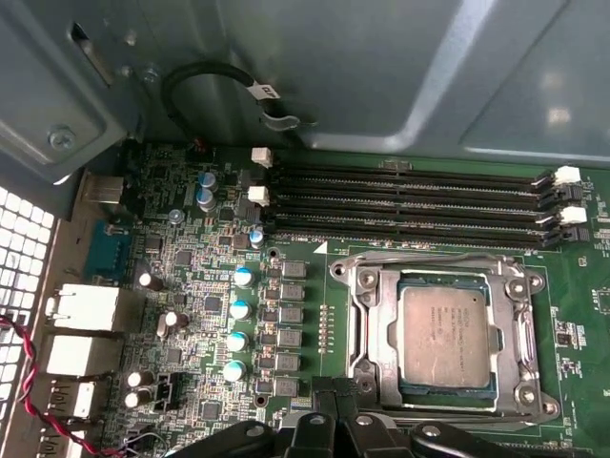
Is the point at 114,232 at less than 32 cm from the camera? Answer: yes
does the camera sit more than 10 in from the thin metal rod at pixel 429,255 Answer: no
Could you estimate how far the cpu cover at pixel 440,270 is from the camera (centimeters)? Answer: Roughly 17.9 cm from the viewpoint.
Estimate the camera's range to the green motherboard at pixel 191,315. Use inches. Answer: Roughly 6.9 in from the viewpoint.
